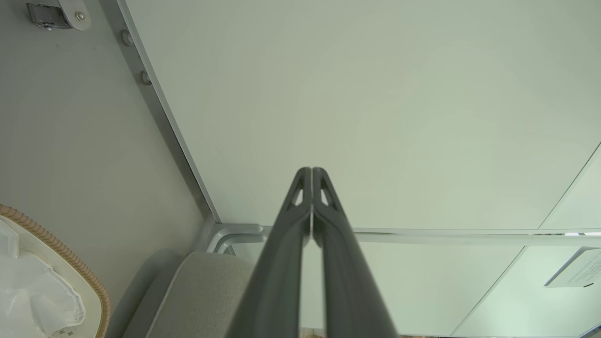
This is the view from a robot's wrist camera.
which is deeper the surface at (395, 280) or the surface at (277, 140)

Depth comparison of the surface at (395, 280) and the surface at (277, 140): the farther is the surface at (395, 280).

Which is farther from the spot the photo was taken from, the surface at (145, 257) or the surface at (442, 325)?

Comparing the surface at (145, 257) with the surface at (442, 325), the object at greater depth is the surface at (442, 325).

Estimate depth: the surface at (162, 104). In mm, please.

The camera depth at the surface at (162, 104) is 615 mm.

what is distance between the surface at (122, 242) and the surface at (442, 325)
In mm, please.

The straight-line distance between the surface at (122, 242) and the surface at (442, 325) is 1589 mm.

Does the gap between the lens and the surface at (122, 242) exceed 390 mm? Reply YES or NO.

YES

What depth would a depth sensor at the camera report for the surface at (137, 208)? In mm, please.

The surface at (137, 208) appears at a camera distance of 620 mm.

